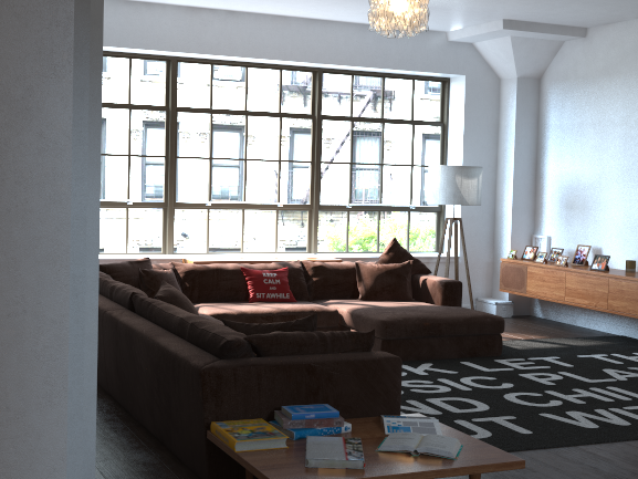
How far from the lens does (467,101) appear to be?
1053cm

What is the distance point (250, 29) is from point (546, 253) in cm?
368

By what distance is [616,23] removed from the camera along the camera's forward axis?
9.49 meters

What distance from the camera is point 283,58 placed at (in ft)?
31.5

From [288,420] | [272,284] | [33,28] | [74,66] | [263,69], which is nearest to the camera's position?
[33,28]

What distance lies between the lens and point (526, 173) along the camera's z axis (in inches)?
415

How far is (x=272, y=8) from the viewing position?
9144 mm

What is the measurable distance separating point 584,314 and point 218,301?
3.85 metres

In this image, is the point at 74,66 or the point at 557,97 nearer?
the point at 74,66

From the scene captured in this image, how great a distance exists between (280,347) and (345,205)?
5.70m

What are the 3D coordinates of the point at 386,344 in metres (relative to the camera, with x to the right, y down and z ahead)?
(0.52, 0.81, 7.59)

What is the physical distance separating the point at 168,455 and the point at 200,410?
0.64 meters

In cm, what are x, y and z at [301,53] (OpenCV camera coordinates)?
(-18, -184, 968)

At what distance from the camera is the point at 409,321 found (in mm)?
7664

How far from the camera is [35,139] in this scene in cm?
209

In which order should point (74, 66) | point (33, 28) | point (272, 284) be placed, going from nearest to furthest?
point (33, 28), point (74, 66), point (272, 284)

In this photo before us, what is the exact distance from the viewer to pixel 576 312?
10022mm

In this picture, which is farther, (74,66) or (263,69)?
(263,69)

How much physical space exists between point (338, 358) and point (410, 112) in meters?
6.34

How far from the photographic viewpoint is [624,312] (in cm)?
875

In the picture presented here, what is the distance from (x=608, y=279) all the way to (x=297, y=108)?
351 cm

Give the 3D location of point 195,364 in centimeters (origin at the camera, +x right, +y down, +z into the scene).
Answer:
(-57, 57, 448)

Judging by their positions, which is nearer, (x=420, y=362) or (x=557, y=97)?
(x=420, y=362)
